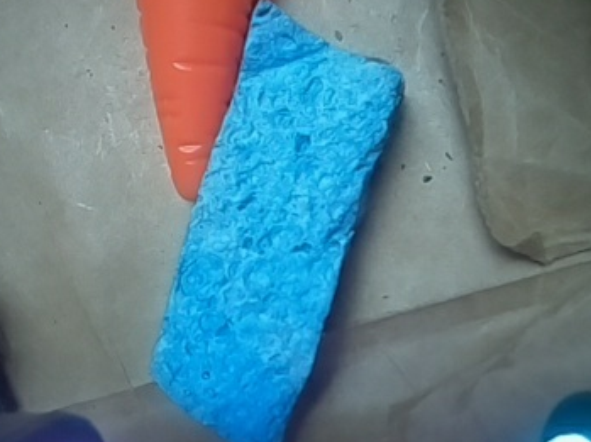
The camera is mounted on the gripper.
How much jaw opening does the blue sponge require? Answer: 25mm.
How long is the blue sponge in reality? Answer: 64mm.
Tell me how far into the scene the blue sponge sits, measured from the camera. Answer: 88mm.
